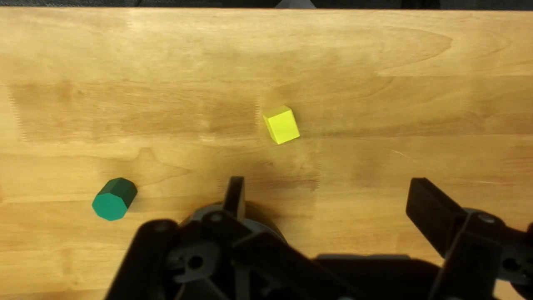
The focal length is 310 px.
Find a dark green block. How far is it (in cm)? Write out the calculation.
Position in the image: (113, 199)
Endpoints: (100, 190), (128, 206)
Apparent size = √((128 - 100)² + (206 - 190)²) = 32 px
Actual size ≈ 3.7 cm
Distance from the camera = focal length · actual size / apparent size = 310 · 3.7 / 32 = 35.8 cm
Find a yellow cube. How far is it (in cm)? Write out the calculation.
Position in the image: (280, 121)
Endpoints: (268, 129), (294, 120)
Apparent size = √((294 - 268)² + (129 - 120)²) = 28 px
Actual size ≈ 3.2 cm
Distance from the camera = focal length · actual size / apparent size = 310 · 3.2 / 28 = 35.4 cm
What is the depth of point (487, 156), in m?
0.412
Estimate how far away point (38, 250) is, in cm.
42.4
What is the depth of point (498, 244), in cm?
9.3
